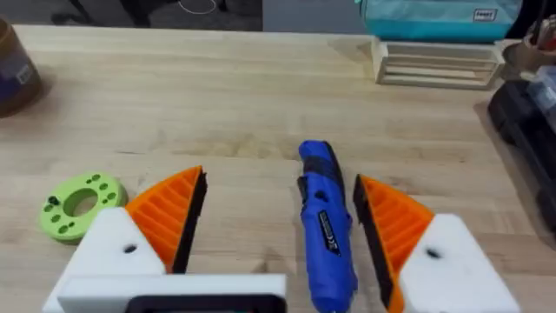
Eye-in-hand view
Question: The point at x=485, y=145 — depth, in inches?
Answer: 17.9 in.

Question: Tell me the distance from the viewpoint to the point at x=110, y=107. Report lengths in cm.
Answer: 50.1 cm.

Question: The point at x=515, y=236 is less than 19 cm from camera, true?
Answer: No.

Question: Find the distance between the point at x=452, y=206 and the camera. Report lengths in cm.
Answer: 39.3 cm.

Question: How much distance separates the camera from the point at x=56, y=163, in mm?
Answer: 434 mm.

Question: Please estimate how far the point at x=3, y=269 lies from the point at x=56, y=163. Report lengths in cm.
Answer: 14.3 cm.

